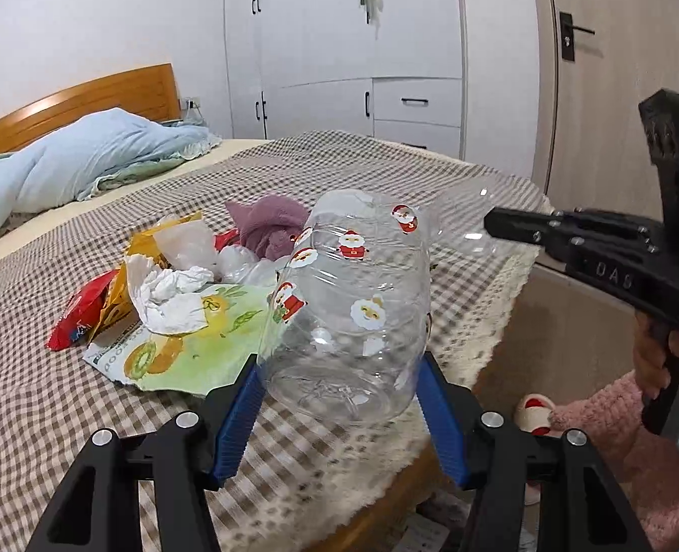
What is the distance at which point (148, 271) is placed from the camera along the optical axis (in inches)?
8.98

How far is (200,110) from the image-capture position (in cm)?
179.4

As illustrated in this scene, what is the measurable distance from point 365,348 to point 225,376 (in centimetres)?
10.5

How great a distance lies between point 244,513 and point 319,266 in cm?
12.0

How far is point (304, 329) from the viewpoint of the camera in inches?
3.50

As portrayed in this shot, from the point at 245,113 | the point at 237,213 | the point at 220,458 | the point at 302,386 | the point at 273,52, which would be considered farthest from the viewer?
the point at 245,113

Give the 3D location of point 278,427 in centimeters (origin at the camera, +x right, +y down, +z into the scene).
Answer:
(-3.3, 8.2, 15.2)

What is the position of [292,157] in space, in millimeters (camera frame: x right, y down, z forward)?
(-127, -320, 788)

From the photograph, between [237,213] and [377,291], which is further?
[237,213]

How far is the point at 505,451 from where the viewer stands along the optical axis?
60 millimetres

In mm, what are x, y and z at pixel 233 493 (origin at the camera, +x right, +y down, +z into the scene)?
(-51, 104, 115)

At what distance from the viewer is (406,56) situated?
3.380ft

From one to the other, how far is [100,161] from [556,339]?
160.8cm

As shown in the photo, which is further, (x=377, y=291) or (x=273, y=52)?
(x=273, y=52)

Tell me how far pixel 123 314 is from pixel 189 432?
21.5cm

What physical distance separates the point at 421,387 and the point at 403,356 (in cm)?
2.0

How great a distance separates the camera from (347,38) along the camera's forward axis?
1.148 metres

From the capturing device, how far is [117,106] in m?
1.292

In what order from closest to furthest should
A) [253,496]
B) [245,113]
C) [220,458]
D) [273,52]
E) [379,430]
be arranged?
[220,458], [253,496], [379,430], [273,52], [245,113]

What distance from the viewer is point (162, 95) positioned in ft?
4.891

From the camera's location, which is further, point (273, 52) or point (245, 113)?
point (245, 113)

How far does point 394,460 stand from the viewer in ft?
0.478

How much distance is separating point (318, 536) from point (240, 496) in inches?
1.67
